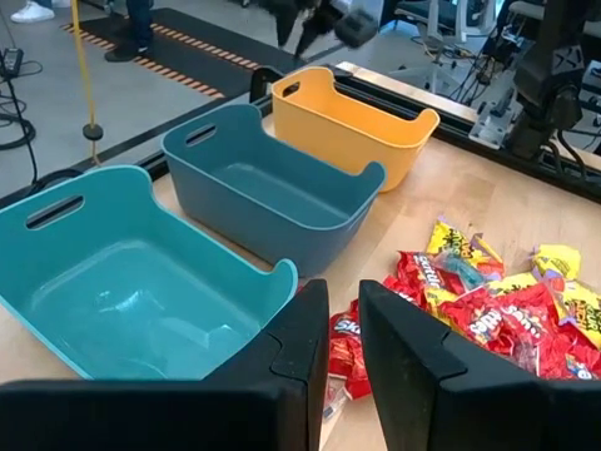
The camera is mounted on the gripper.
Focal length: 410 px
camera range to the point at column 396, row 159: 46.9 cm
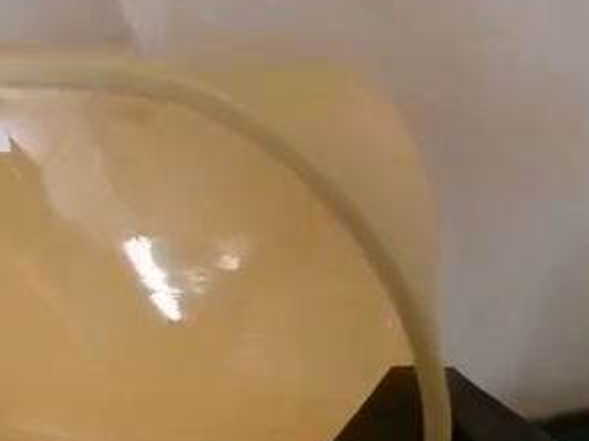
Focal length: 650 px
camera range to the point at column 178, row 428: 19.2 cm
